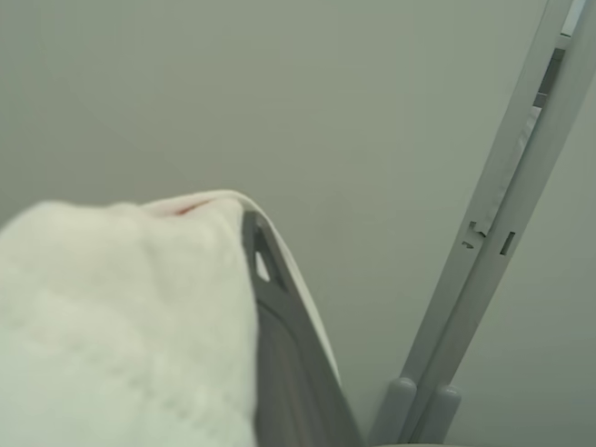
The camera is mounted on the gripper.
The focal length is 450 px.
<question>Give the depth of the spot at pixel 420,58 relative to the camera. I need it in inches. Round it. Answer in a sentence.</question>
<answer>That's 22 inches.</answer>
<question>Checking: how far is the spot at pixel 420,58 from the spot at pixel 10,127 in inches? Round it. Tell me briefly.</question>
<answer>approx 22 inches</answer>
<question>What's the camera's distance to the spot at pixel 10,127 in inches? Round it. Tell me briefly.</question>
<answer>Around 22 inches.</answer>
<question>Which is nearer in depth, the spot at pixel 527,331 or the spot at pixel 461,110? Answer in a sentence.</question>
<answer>The spot at pixel 461,110 sits closer.</answer>
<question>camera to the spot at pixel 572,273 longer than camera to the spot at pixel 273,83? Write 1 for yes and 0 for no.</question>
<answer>1</answer>
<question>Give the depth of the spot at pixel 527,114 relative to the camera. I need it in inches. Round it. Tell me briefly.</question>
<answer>24 inches.</answer>
